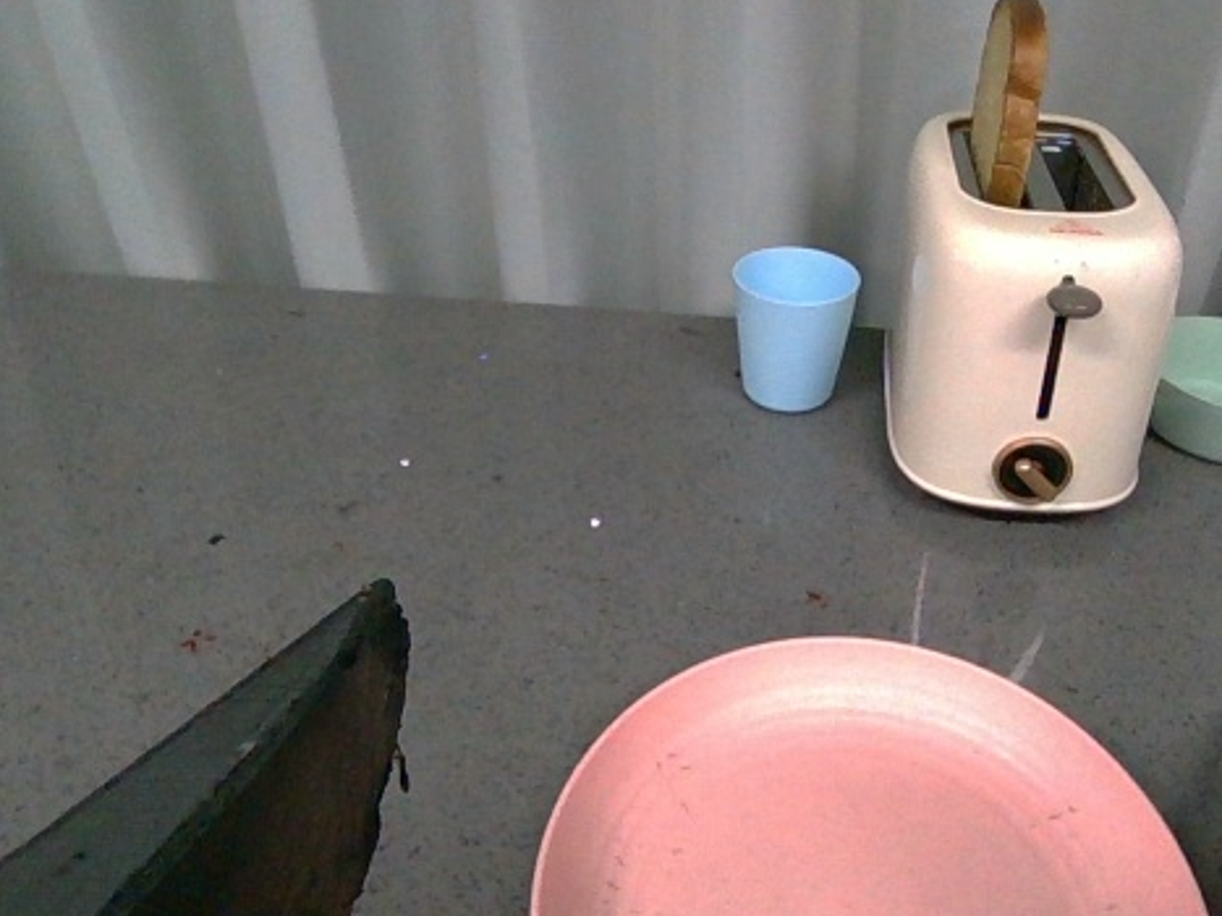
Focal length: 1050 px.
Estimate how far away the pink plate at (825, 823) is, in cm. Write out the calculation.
Real span ≈ 22.0 cm
Edges: (548, 825), (1163, 825)
Span in pixels = 1163 - 548 = 615 px
Distance = focal length * real span / span in pixels = 1050 * 22.0 / 615 = 37.6 cm
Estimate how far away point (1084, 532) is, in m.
0.55
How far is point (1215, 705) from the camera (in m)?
0.45
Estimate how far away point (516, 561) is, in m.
0.53
